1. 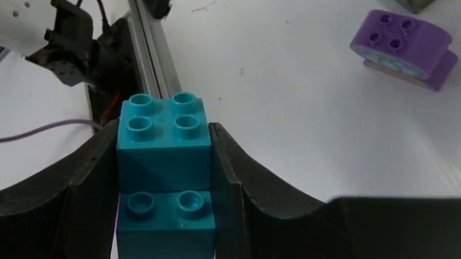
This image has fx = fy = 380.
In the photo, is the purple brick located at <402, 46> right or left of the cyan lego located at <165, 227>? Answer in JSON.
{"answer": "right"}
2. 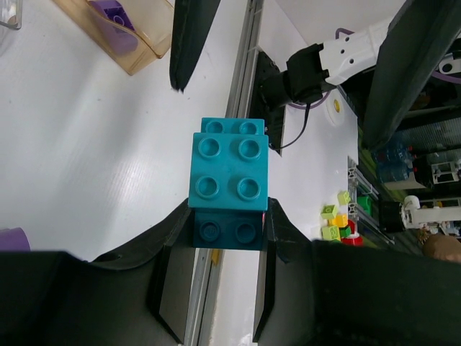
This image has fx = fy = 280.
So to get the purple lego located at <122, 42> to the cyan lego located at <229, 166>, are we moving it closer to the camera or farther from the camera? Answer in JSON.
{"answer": "closer"}
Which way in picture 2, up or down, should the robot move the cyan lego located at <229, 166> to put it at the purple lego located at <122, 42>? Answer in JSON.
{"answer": "up"}
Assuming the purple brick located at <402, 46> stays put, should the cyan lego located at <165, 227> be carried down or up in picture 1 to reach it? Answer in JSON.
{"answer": "up"}
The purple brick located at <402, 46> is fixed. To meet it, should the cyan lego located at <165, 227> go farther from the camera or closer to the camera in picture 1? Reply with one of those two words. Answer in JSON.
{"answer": "farther"}
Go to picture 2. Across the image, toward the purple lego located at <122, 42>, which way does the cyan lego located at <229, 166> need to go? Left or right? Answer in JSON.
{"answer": "left"}
